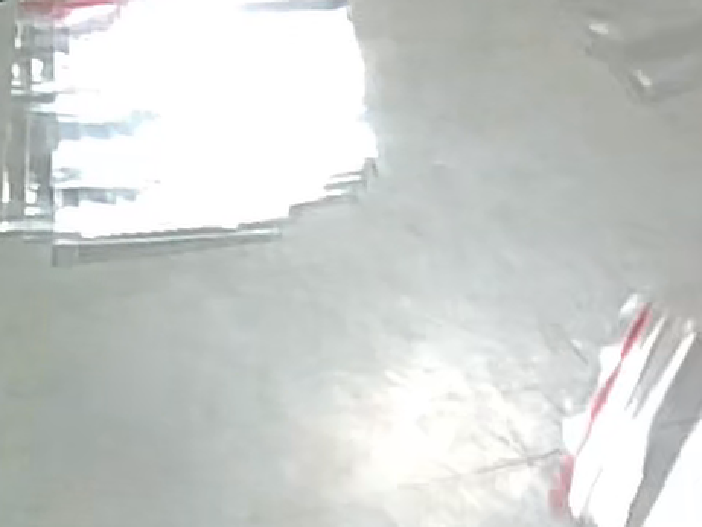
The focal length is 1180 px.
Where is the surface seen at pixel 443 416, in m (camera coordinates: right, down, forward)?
(0.018, 0.030, 0.244)

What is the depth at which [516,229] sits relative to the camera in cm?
26.5

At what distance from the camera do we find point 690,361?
0.25 m

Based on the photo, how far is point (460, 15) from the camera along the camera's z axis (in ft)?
0.95

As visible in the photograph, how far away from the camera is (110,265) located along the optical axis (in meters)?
0.26

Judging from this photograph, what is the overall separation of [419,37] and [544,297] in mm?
72

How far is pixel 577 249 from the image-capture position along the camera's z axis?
26.3 centimetres

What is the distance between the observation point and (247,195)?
0.27m

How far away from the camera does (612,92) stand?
0.920ft

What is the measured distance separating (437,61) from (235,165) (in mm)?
55

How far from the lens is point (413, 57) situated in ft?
0.93

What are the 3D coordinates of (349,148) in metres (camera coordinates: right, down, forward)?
(-0.001, -0.027, 0.272)

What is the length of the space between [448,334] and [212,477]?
0.06 m

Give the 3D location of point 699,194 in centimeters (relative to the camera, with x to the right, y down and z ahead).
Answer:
(7.5, -1.6, 26.8)

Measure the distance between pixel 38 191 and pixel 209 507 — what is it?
8.3cm

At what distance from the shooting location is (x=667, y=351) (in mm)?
252

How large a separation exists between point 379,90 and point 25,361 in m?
0.10
